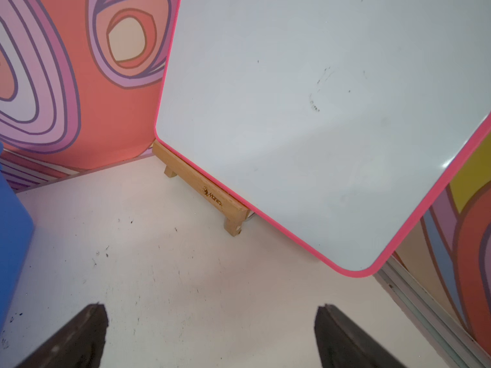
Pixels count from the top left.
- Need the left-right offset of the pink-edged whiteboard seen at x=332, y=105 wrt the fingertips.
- It's 10.3cm right.
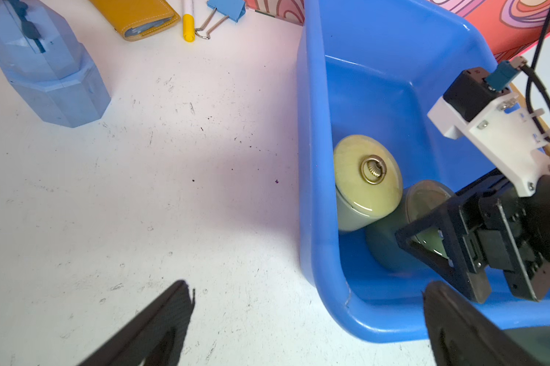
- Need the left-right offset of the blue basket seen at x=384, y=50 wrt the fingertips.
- It's 13.5cm right.
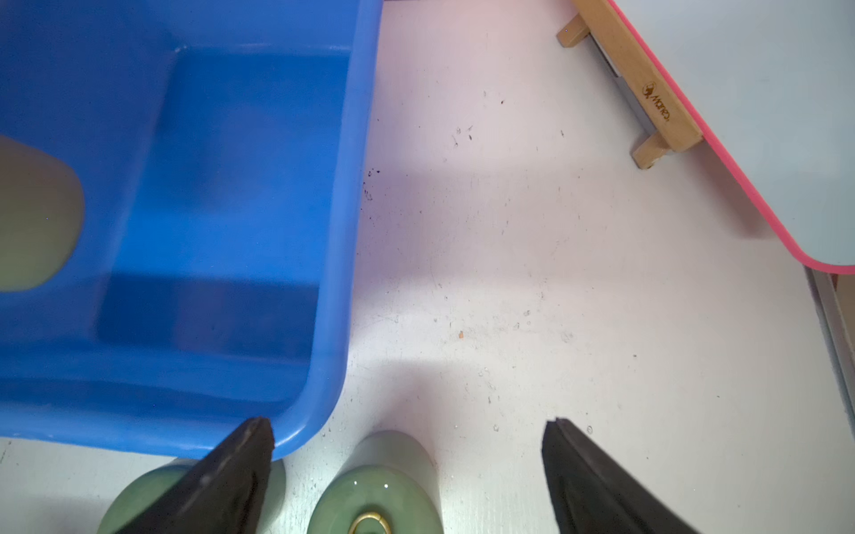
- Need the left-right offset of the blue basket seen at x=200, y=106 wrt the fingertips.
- It's 24.9cm left.
